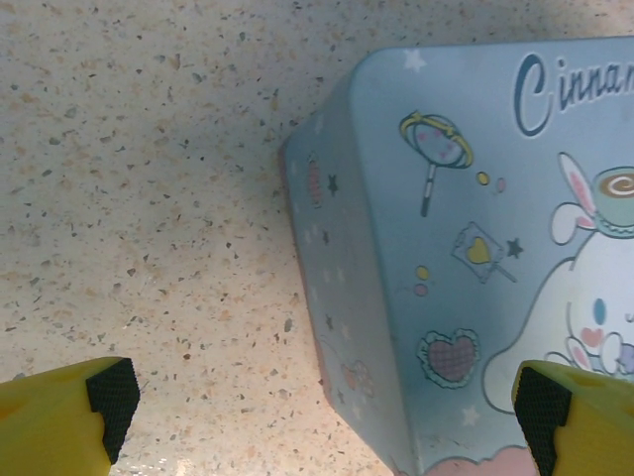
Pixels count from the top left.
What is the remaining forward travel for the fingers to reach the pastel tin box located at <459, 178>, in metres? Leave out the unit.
0.029
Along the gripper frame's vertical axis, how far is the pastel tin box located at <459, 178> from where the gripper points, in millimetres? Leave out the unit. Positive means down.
-41
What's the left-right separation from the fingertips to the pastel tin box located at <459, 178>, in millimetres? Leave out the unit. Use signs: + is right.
+35
